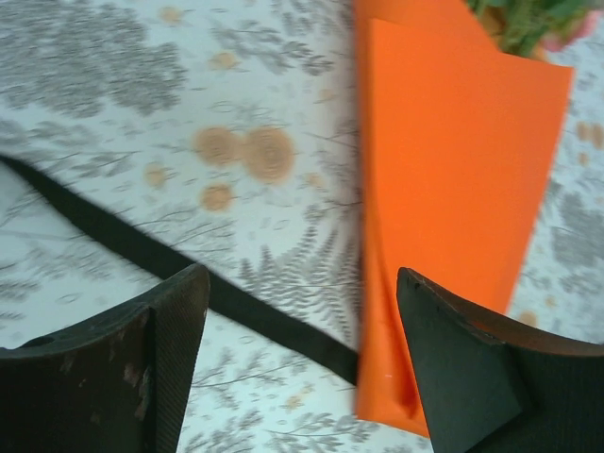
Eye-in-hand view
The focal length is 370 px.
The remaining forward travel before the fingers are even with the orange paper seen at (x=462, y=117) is twenty-one centimetres.
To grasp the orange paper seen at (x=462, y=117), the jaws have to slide right.
